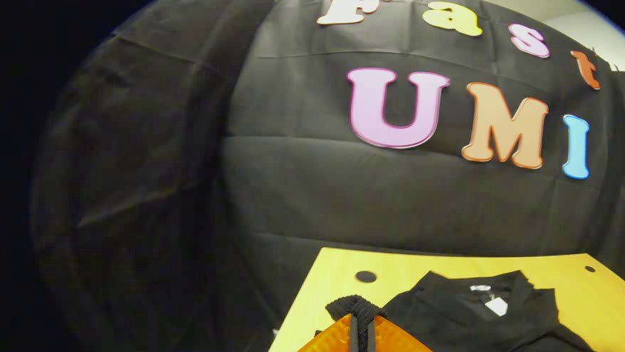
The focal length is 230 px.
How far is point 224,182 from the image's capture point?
79.8 centimetres

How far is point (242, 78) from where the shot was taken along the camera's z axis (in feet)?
2.510

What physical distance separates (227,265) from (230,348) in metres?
0.366

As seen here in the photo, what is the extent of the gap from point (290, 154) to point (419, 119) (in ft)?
1.384

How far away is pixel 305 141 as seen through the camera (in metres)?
0.718

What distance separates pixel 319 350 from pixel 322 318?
0.302 m

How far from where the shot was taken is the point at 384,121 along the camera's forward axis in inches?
25.54

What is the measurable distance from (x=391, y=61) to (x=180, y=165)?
0.704 meters

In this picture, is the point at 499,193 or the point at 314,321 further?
the point at 499,193

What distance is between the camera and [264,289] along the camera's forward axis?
0.828m

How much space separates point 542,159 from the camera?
1.488 ft

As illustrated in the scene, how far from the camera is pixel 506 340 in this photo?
0.160m

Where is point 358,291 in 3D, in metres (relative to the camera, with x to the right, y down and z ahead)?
(0.085, 0.266, 0.397)

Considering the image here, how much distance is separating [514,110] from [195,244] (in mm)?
1080

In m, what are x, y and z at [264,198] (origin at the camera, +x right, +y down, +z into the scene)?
(-0.168, 0.081, 0.766)

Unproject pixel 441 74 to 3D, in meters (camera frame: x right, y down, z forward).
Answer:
(0.375, -0.387, 0.567)

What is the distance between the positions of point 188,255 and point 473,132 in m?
0.908

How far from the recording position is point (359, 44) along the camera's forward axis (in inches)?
25.68

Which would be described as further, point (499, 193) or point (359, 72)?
point (359, 72)

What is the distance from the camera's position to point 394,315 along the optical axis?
0.992 ft
